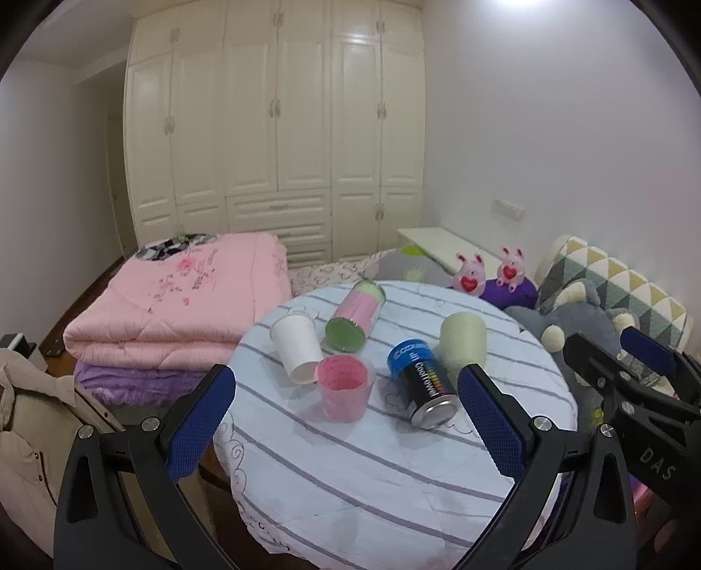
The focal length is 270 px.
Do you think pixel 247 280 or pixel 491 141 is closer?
pixel 247 280

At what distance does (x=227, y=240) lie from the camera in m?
1.347

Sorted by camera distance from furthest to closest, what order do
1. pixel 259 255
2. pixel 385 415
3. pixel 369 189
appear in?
pixel 369 189 → pixel 259 255 → pixel 385 415

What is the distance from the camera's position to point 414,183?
207.9 cm

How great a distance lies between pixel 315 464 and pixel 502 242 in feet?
5.065

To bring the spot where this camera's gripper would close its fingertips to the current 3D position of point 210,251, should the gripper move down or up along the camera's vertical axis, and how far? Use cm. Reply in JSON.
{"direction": "up", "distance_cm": 21.6}

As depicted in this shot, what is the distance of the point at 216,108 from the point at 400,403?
2.014 meters

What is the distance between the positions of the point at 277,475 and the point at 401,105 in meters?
2.284

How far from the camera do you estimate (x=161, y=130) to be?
1.348m

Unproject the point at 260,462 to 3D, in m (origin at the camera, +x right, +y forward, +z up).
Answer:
(-0.093, 0.245, -0.194)

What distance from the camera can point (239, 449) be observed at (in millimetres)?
260

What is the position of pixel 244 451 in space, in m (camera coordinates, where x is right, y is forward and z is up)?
(-0.116, 0.257, -0.190)

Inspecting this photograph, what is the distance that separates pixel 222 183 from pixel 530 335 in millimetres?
1948

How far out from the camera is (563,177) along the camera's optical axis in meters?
0.863

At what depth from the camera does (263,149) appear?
165.8 cm

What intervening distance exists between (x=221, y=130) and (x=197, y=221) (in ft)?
2.251

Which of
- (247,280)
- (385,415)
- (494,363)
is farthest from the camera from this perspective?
(247,280)

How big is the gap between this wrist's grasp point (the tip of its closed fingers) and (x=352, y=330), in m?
0.271

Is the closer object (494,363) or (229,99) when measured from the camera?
(494,363)

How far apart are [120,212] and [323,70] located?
2909 millimetres

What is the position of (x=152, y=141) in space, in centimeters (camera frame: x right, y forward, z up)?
(-138.3, 136.3, 105.5)

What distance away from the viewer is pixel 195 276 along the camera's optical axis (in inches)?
39.63

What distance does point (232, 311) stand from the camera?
32.68 inches

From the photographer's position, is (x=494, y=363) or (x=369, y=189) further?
(x=369, y=189)

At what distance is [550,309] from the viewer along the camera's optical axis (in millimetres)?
768

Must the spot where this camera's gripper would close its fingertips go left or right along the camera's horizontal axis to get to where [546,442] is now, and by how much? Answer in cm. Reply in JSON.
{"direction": "right", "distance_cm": 5.9}

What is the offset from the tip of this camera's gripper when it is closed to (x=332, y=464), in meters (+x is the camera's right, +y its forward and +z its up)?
(-0.013, 0.119, -0.157)
